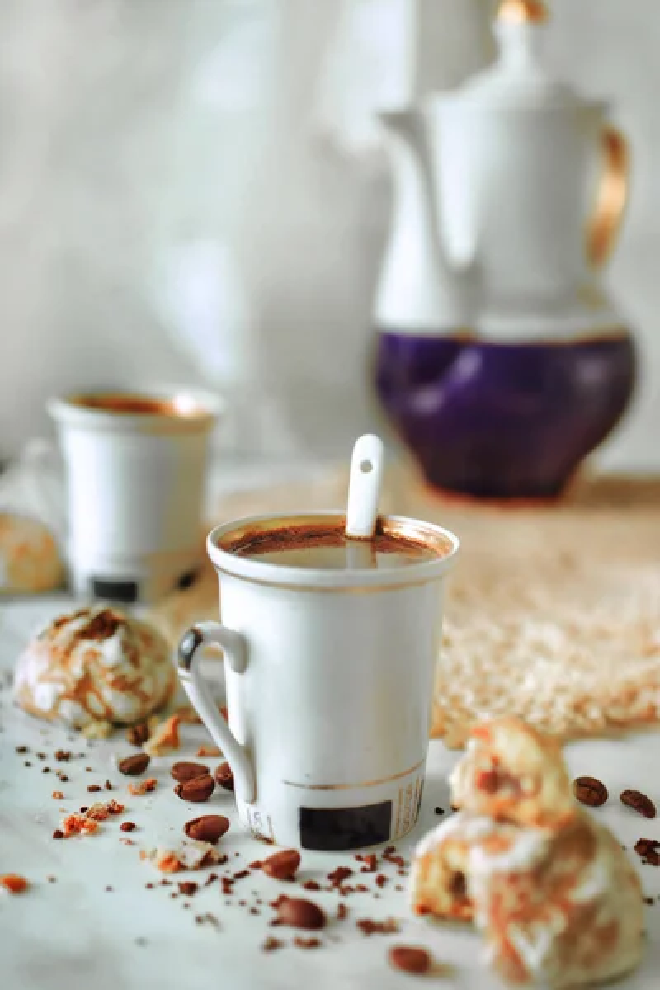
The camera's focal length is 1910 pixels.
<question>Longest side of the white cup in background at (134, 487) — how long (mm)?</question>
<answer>Around 72 millimetres long.</answer>
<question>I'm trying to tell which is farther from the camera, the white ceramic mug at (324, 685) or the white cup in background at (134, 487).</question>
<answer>The farther one is the white cup in background.</answer>
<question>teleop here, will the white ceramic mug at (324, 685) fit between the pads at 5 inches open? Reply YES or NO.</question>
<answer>YES.</answer>
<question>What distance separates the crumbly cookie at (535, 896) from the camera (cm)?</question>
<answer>Depth: 42.3 centimetres.</answer>
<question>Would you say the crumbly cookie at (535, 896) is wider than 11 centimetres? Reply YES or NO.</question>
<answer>NO.</answer>
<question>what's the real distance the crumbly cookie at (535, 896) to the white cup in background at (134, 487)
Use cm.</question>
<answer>Approximately 26.5 centimetres.</answer>
